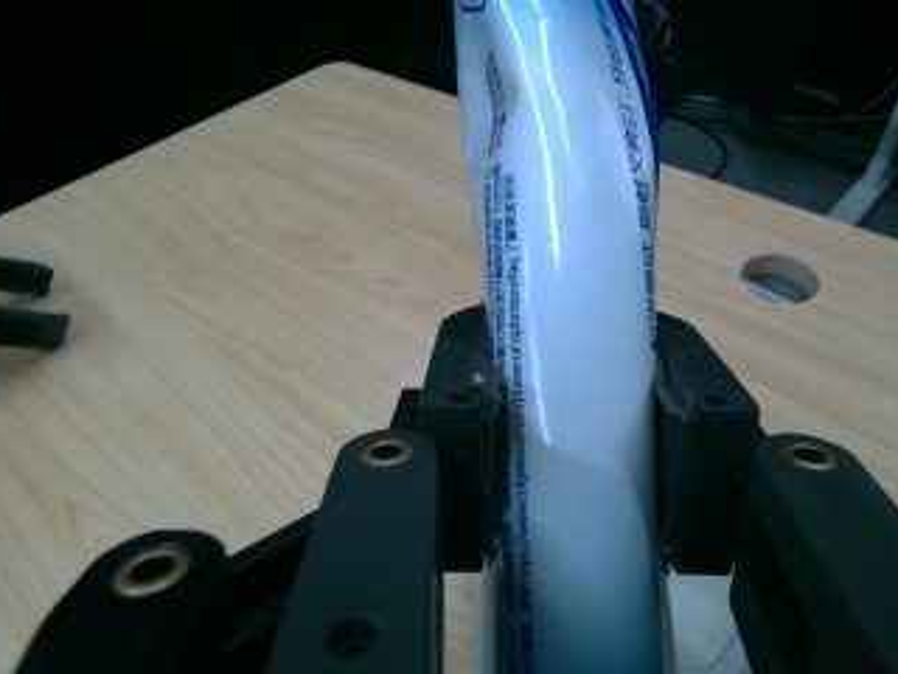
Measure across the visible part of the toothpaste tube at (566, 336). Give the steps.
Actual size ≈ 2.3 cm
Endpoints: (491, 339), (651, 333)
Apparent size = √((651 - 491)² + (339 - 333)²) = 160 px
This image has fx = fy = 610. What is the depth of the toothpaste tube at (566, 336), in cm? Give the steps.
Depth = focal length × actual size / apparent size = 610 × 2.3 / 160 = 8.8 cm
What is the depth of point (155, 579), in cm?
6.1
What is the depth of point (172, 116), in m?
1.038
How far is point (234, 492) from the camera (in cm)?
31.2
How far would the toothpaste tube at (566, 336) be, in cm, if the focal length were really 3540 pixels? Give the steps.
Depth = focal length × actual size / apparent size = 3540 × 2.3 / 160 = 50.9 cm
